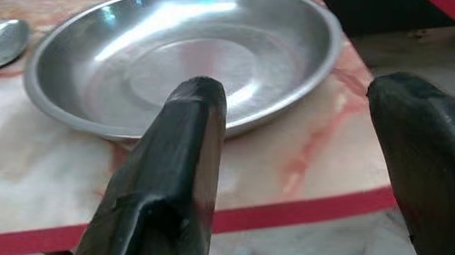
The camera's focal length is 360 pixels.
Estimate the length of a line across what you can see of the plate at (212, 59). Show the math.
Physical span: about 18.4 cm
Opposite edges: (26, 65), (339, 56)
Apparent span = sqrt((339 - 26)^2 + (65 - 56)^2) = 313 px
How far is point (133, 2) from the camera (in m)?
0.28
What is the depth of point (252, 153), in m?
0.18
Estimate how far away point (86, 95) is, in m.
0.22
